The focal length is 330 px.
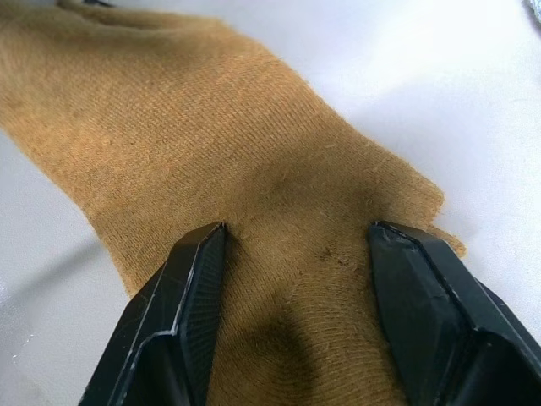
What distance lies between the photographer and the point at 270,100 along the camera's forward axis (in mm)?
105

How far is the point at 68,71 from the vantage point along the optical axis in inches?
4.23

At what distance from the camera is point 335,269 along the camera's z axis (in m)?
0.09

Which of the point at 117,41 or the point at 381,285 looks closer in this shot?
the point at 381,285

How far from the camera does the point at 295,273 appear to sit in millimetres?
92

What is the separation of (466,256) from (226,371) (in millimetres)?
74

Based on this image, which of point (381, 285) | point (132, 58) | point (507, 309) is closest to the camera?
point (507, 309)

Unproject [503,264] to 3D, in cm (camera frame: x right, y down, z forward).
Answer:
(6.9, 1.8, 9.6)

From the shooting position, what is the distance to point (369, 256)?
9.1cm

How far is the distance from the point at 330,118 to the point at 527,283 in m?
0.07

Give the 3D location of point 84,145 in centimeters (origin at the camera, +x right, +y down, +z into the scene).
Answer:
(-5.8, -1.8, 10.6)

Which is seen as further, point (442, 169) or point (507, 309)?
point (442, 169)

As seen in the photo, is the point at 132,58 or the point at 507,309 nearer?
the point at 507,309

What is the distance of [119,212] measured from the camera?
0.10 m

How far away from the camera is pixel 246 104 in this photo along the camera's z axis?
10.5 cm

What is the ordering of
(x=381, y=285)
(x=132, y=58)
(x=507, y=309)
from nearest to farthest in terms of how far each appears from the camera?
(x=507, y=309)
(x=381, y=285)
(x=132, y=58)

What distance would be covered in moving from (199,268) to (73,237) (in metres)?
0.06

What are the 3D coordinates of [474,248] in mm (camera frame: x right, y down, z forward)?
(61, 13, 97)

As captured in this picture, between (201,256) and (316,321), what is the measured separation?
34 millimetres

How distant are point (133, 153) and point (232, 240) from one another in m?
0.04

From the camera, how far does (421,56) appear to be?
0.443 ft

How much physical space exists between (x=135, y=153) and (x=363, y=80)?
0.09 meters

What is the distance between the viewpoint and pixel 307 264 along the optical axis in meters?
0.09
